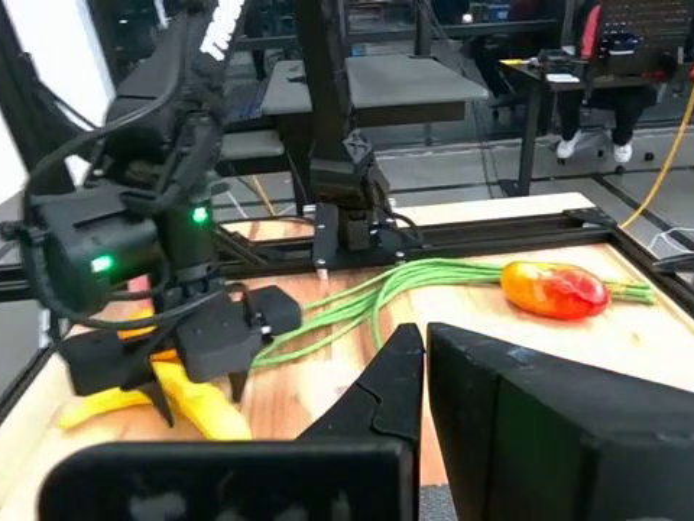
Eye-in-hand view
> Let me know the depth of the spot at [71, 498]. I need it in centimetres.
about 3.8 cm
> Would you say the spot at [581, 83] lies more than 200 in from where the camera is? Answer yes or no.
no
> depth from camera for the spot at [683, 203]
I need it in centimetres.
about 262.4 cm
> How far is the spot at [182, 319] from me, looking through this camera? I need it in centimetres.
about 34.5 cm
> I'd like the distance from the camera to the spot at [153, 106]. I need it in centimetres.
about 31.1 cm
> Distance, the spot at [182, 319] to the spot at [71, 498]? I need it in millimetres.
about 322 mm
